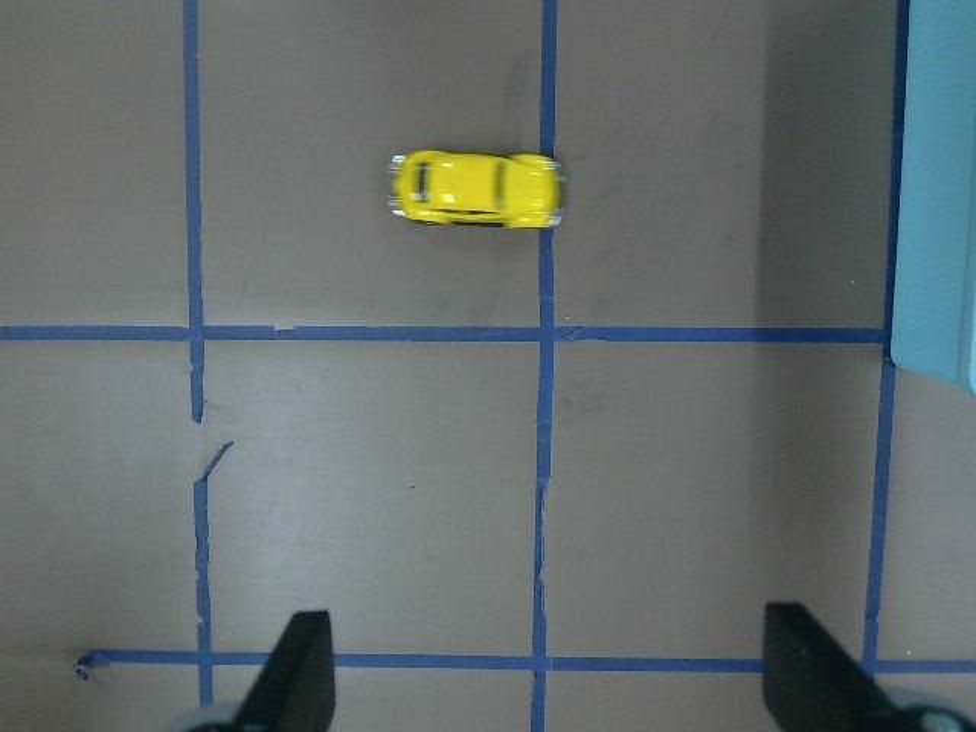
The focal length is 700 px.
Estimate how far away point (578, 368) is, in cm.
49.8
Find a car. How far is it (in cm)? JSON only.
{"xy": [476, 189], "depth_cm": 46.3}
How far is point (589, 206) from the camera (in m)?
0.488
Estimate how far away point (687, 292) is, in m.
0.492
